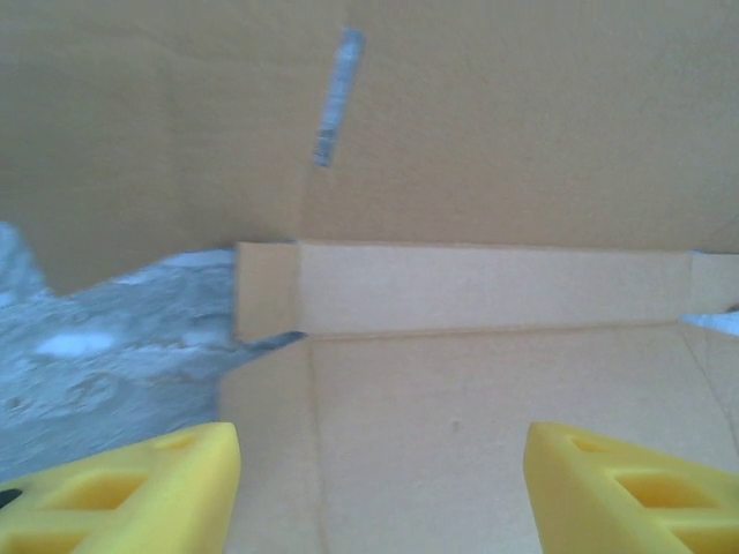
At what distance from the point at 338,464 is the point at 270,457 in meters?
0.03

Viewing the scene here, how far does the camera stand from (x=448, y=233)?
261 millimetres

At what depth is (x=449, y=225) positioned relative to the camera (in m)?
0.25

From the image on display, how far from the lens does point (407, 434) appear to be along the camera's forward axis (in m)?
0.24

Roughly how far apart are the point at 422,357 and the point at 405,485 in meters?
0.07

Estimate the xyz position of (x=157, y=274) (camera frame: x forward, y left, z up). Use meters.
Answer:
(0.253, 0.122, 0.002)

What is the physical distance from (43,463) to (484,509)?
20.8 centimetres

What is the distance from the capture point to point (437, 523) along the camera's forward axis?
0.732 feet

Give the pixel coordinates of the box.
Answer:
(497,139)

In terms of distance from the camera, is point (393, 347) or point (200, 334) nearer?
point (200, 334)

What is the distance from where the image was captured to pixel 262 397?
0.23 meters

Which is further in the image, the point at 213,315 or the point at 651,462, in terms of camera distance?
the point at 213,315

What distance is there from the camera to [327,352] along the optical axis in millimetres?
254

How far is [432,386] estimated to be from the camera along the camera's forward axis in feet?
0.85

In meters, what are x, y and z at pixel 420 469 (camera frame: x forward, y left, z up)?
(0.235, -0.024, -0.099)

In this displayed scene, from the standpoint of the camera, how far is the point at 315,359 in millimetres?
251

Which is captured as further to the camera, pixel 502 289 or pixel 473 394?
pixel 502 289

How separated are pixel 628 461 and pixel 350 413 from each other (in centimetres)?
18.2
